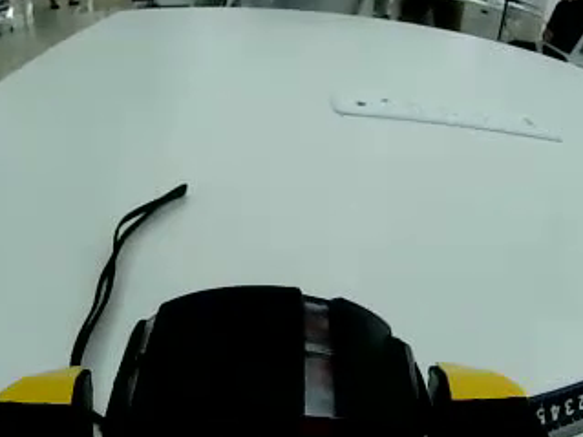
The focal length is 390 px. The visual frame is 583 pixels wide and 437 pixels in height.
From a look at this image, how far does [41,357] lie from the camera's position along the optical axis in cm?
14.3

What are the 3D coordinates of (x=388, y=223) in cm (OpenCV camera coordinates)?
(6.1, 0.4, 24.0)

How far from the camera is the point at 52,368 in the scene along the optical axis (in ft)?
0.460

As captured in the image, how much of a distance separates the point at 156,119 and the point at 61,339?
22.4cm

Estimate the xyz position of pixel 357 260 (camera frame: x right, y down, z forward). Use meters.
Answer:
(0.036, 0.024, 0.213)

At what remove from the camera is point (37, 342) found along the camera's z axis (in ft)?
0.484

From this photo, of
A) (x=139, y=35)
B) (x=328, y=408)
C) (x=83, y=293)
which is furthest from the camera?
(x=139, y=35)

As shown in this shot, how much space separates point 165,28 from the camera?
60.4cm

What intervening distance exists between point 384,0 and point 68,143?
355.2cm

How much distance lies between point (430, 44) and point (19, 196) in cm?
72.3

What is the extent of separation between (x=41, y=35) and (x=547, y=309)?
4.796m

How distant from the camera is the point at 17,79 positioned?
1.300 ft

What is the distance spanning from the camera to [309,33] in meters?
0.619

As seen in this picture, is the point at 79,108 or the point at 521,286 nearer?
the point at 521,286

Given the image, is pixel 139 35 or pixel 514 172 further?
pixel 139 35

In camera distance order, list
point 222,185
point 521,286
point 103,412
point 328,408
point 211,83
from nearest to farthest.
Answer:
point 328,408 < point 103,412 < point 521,286 < point 222,185 < point 211,83

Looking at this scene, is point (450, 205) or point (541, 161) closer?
point (450, 205)

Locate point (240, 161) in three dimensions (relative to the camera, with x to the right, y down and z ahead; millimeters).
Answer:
(-37, -41, 280)

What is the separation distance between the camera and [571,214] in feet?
0.867

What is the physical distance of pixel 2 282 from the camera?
16.9cm

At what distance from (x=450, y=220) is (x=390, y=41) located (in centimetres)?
52.0

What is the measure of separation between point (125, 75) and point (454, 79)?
0.445 meters

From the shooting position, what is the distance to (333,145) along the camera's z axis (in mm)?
311
